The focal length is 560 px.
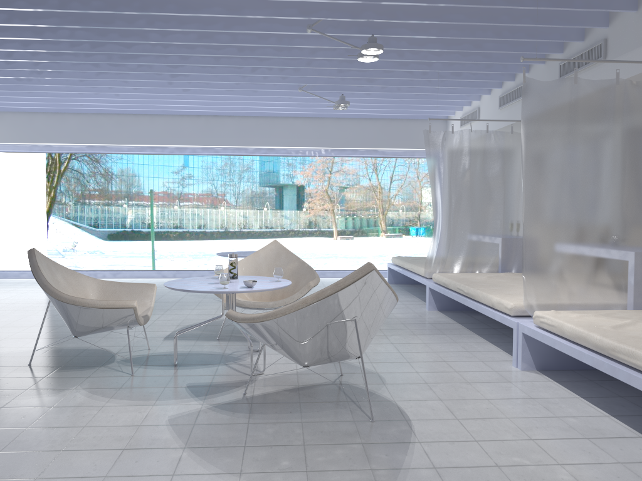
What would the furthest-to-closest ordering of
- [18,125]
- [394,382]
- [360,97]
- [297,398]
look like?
1. [18,125]
2. [360,97]
3. [394,382]
4. [297,398]

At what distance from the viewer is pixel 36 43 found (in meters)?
5.03

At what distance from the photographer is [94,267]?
32.8ft

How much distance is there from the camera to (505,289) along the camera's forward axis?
14.3 ft

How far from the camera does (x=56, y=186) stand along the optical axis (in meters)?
9.89

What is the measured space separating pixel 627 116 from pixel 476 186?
224cm

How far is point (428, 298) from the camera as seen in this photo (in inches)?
225

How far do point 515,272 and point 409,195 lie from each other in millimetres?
4689

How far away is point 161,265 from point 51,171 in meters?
2.54

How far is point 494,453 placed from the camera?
229cm

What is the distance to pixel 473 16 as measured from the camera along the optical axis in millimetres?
4246

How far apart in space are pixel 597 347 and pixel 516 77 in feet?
13.5

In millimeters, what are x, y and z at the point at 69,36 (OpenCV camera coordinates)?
(-2128, -1730, 4713)

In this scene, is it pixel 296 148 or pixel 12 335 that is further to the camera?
pixel 296 148

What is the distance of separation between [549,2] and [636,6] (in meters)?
0.64

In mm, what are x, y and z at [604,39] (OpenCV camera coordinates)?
(2221, -1573, 4352)

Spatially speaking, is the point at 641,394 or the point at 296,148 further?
the point at 296,148

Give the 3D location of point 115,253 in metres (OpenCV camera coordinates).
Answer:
(-3.71, 0.24, 10.02)

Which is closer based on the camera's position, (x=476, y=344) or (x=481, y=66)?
(x=476, y=344)

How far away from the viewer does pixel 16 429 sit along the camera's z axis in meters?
2.52

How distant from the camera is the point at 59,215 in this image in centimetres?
992

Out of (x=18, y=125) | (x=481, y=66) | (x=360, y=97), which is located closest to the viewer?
(x=481, y=66)

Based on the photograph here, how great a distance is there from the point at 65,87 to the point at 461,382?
5895mm
